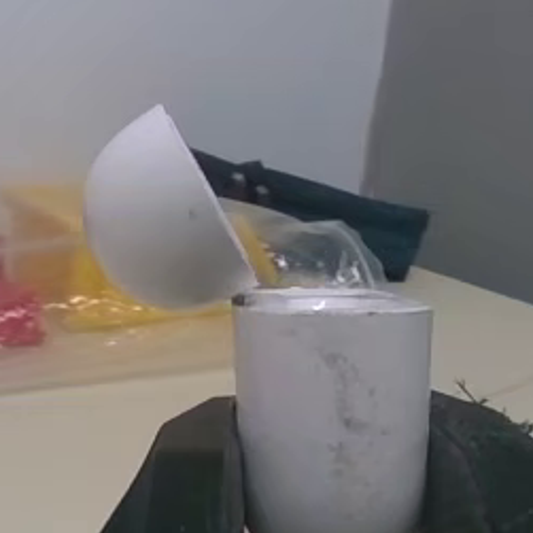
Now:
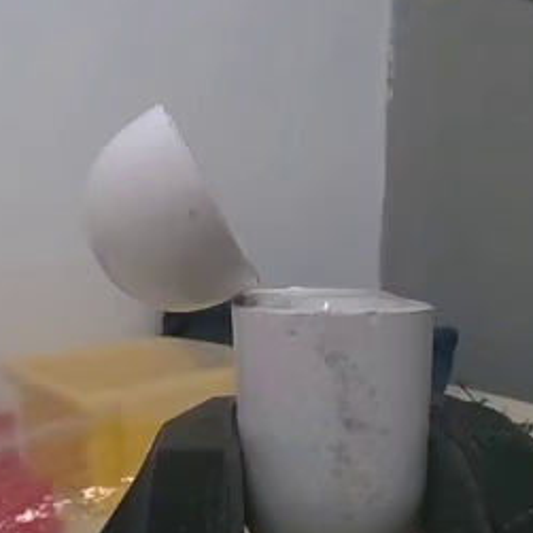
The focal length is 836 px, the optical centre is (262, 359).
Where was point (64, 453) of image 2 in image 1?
[53, 263]
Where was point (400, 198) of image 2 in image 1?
[394, 81]
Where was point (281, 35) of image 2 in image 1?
out of view
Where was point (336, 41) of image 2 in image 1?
out of view
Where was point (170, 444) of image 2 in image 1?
on the gripper
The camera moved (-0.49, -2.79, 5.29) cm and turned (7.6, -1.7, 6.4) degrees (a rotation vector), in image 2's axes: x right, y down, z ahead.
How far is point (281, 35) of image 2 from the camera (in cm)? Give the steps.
Same point in image 1: out of view, so can't triangulate
Depth by eye ≈ 82.7 cm
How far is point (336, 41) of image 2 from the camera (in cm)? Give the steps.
Same point in image 1: out of view, so can't triangulate
Depth by eye ≈ 88.0 cm
